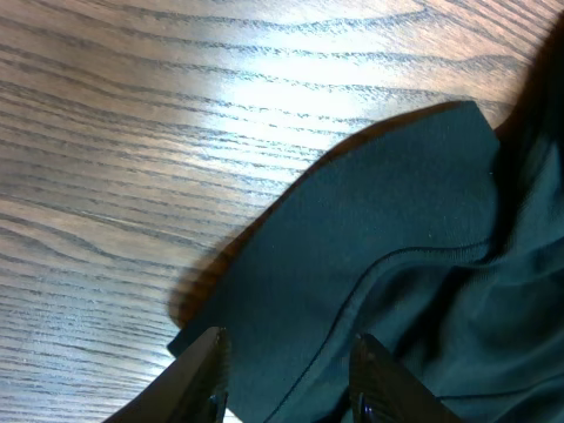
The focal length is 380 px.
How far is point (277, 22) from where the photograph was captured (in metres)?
0.143

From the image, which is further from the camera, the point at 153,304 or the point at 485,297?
the point at 485,297

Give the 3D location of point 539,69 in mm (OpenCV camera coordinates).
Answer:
(121, -67, 175)

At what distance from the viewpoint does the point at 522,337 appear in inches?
7.84

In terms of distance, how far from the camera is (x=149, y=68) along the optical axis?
0.137 m

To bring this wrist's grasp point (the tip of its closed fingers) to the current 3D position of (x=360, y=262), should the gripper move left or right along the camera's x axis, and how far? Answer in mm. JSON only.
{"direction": "right", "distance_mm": 34}

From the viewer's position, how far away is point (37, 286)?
14.8 cm

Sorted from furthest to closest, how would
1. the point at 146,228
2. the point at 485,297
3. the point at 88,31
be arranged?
1. the point at 485,297
2. the point at 146,228
3. the point at 88,31

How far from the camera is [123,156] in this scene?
0.143m

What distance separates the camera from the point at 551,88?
6.57 inches

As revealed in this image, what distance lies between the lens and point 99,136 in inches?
5.48

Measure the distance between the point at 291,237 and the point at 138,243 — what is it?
62mm

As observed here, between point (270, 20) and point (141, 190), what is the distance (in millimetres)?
81

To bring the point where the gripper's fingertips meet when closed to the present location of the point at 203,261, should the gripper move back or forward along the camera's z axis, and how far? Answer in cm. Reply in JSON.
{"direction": "forward", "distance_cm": 6.6}

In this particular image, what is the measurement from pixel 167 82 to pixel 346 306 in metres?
0.119

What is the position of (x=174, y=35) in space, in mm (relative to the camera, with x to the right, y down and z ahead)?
(-38, -62, 136)

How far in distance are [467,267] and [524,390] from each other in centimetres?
10.1

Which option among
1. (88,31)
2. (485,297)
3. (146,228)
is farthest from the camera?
(485,297)

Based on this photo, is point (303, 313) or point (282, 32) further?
point (303, 313)

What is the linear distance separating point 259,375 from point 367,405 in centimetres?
9.3

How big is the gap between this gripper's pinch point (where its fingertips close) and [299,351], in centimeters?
7.8

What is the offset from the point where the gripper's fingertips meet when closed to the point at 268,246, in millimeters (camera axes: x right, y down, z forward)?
(-7, -19, 67)

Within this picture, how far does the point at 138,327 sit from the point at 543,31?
0.223m

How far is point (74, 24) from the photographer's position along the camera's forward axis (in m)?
0.128

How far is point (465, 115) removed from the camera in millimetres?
170

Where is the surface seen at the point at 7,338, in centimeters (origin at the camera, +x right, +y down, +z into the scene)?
(-10.7, 5.0, 15.1)
